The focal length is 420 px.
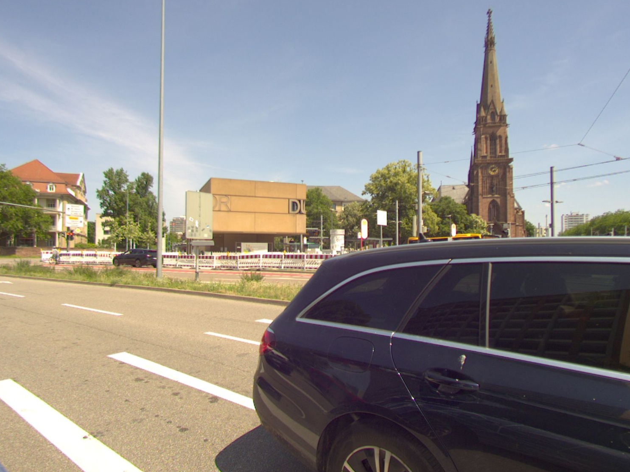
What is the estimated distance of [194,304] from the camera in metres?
10.5

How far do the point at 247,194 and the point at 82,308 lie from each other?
28.9 m

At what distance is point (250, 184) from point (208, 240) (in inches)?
951

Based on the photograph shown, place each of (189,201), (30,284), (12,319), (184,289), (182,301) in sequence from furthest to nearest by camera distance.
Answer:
1. (30,284)
2. (189,201)
3. (184,289)
4. (182,301)
5. (12,319)

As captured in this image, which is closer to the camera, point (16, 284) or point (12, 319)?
point (12, 319)

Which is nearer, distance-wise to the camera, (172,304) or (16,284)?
(172,304)

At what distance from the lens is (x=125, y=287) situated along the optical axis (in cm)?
1485

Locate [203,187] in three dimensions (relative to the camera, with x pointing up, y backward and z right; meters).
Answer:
(4.70, -41.43, -11.13)

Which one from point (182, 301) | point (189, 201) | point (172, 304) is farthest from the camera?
point (189, 201)

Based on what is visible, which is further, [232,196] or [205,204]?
[232,196]

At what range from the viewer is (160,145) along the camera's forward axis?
52.8ft

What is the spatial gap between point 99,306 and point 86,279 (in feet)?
33.2

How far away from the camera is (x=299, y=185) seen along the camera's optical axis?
40.6 meters

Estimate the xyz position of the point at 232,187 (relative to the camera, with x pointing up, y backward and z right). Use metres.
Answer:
(4.28, -38.12, -7.61)

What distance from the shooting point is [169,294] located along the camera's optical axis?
13.0 meters

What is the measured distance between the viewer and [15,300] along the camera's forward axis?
12018 millimetres

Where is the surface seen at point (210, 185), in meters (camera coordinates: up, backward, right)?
(4.36, -37.37, -9.39)

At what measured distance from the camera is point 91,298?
39.8ft

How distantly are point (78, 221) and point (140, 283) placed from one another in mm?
35191

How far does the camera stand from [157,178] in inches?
630

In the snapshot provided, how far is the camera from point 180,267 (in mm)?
34012

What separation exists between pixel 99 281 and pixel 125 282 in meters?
1.98

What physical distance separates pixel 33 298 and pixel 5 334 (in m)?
6.55
